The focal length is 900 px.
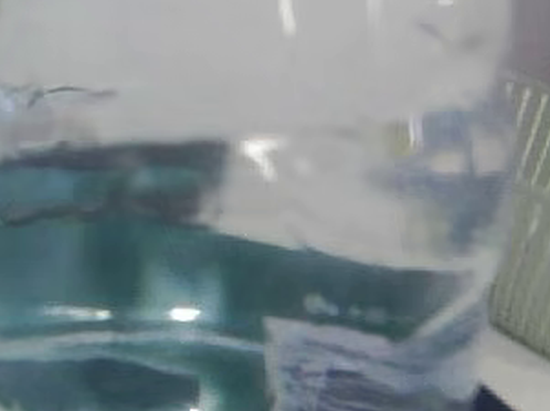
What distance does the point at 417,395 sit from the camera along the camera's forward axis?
0.10m

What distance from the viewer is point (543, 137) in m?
0.60

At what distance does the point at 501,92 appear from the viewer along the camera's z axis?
23.63 inches

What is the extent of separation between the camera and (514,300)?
19.51 inches

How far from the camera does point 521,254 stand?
1.577 ft
